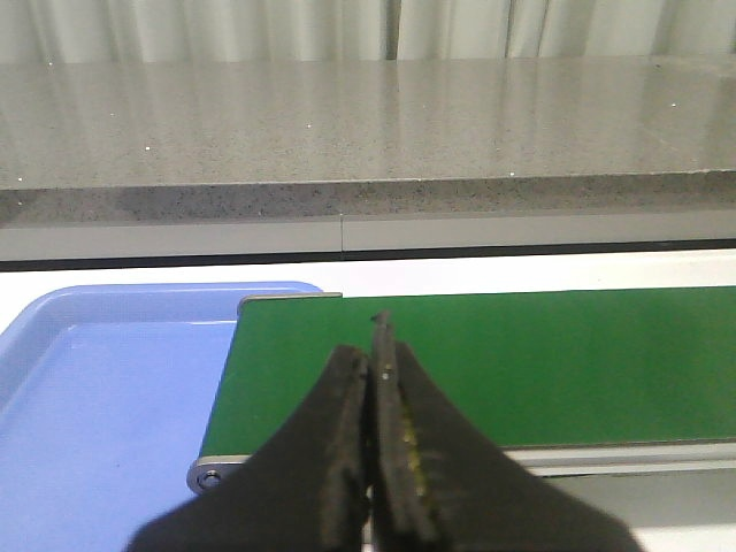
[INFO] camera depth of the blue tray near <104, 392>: 0.435 metres
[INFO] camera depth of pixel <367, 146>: 0.666 metres
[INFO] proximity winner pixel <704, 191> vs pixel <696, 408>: Pixel <696, 408>
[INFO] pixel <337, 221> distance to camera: 0.593 metres
